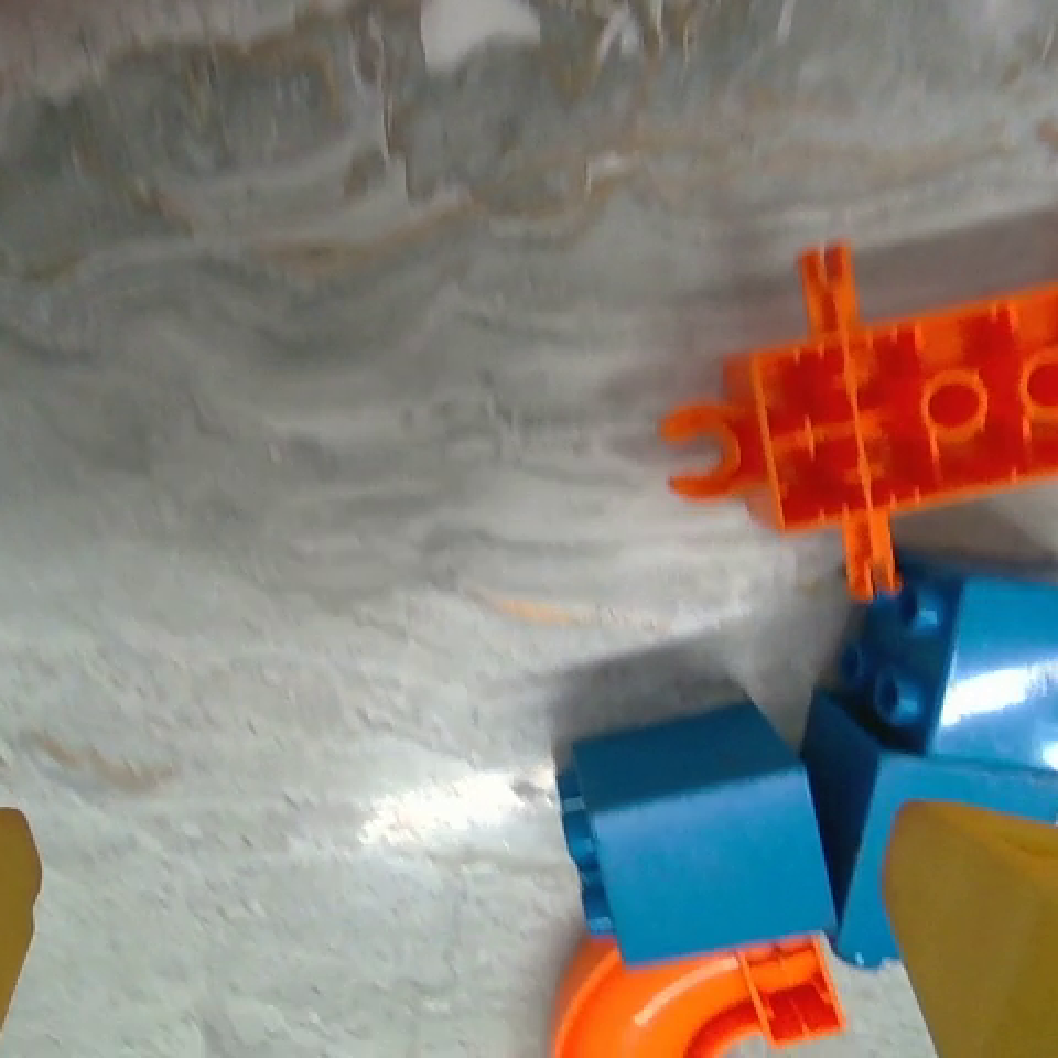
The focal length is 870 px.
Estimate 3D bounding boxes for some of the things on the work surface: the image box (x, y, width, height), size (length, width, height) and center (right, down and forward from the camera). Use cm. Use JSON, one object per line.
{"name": "blue toy block", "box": [560, 703, 273, 262], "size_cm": [4.1, 3.5, 3.3], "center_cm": [2.8, 5.5, 16.8]}

